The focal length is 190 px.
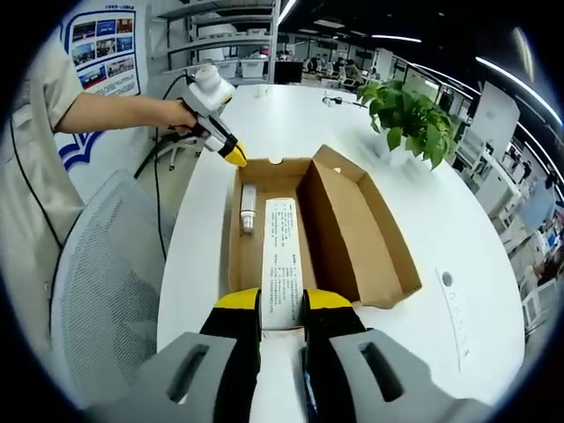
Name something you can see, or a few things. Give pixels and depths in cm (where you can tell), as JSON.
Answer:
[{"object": "open brown cardboard shoe box", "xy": [352, 237], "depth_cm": 26.4}, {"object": "grey mesh office chair", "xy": [106, 282]}, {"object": "long white printed box", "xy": [281, 256], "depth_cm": 12.9}, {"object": "bottle", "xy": [248, 208], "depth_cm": 34.9}]

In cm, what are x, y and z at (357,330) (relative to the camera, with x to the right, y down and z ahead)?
(3.2, 5.3, 6.2)

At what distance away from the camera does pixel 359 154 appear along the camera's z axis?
0.590 metres

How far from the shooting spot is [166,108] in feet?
0.743

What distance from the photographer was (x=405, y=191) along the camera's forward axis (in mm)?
479

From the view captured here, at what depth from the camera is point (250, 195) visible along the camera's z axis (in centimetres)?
37.3

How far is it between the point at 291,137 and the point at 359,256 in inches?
20.06

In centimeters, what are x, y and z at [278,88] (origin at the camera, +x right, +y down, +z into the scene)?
(-3.8, -92.8, 122.6)

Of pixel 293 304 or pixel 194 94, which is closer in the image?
pixel 293 304

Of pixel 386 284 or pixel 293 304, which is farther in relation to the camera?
pixel 386 284

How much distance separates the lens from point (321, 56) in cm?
435.4

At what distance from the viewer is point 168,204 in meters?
1.375

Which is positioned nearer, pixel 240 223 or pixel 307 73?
pixel 240 223

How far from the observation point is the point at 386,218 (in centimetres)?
34.7

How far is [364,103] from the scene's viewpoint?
0.537 metres

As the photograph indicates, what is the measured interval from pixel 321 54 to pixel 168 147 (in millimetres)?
5544

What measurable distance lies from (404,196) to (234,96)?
1.122m

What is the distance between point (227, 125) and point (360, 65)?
613.1cm
